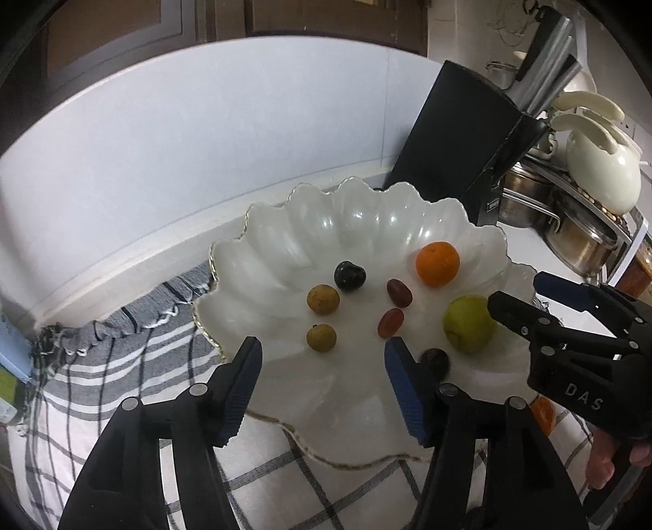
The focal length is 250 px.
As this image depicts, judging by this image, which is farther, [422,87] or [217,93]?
[422,87]

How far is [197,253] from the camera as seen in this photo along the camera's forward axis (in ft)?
0.882

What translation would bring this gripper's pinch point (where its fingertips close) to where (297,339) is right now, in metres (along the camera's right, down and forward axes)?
(-0.021, 0.016, 0.072)

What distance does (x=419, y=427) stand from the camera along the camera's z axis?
0.066 meters

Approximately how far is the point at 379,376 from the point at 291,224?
0.556 feet

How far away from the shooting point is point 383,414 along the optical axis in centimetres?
15.2

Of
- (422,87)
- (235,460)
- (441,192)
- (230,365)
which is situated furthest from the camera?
(422,87)

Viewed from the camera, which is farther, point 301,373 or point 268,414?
point 301,373

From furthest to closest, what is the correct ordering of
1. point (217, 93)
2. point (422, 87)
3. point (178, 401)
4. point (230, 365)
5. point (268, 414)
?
point (422, 87), point (217, 93), point (268, 414), point (230, 365), point (178, 401)

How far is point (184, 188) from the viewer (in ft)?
0.760

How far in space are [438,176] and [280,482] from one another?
1.126ft

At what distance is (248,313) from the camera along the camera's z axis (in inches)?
7.72

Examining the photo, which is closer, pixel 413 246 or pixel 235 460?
pixel 235 460

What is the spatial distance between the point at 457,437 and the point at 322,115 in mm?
327

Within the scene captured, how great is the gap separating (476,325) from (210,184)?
0.961 ft

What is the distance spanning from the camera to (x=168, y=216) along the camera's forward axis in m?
0.239

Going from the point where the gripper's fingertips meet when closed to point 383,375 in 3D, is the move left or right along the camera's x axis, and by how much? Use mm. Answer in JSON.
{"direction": "right", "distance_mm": 48}

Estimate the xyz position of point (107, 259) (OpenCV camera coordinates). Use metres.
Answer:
(-0.253, -0.022, 0.214)

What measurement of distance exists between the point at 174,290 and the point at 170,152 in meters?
0.151

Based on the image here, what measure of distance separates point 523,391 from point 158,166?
1.180ft

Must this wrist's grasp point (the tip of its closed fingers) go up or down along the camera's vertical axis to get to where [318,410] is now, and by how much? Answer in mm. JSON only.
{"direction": "down", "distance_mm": 52}

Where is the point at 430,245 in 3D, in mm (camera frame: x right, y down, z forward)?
(107, -32, 234)

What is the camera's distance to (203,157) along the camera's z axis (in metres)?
0.222

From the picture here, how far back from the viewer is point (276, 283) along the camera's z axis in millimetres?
238

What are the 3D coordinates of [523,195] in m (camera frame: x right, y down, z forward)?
(0.314, -0.128, 0.285)

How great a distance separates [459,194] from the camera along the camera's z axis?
0.250m

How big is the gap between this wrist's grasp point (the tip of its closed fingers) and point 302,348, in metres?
0.072
